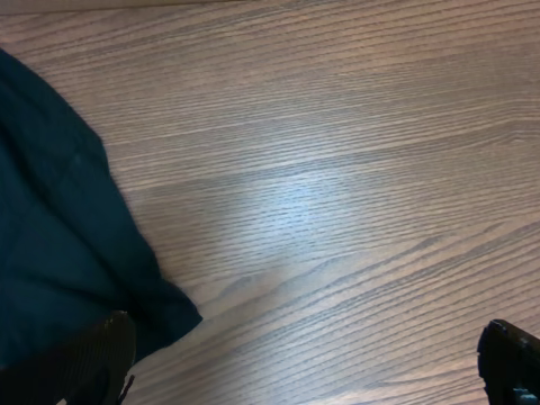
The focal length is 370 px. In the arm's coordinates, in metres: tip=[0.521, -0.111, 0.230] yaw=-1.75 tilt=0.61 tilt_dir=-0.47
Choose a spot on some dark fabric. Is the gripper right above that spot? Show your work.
Dark fabric: pixel (52, 259)
Spot straight below the gripper: (256, 273)
Offset right in the picture ~ -0.158 m
Offset up in the picture ~ 0.012 m
Picture right, in the arm's axes = (cos(yaw), sin(yaw)) = (cos(-1.75), sin(-1.75)) = (-0.178, -0.984)
Picture up, in the arm's axes = (-sin(yaw), cos(yaw)) = (0.984, -0.178)
Move = offset right * picture right + offset up * picture up = -0.158 * (-0.178, -0.984) + 0.012 * (0.984, -0.178) = (0.040, 0.153) m
New position = tip + move = (0.521, -0.111) + (0.040, 0.153) = (0.561, 0.042) m
Length of the move = sqrt(0.040**2 + 0.153**2) = 0.158 m
Lined up (within 0.02 m)? 0.158 >= 0.02, so no
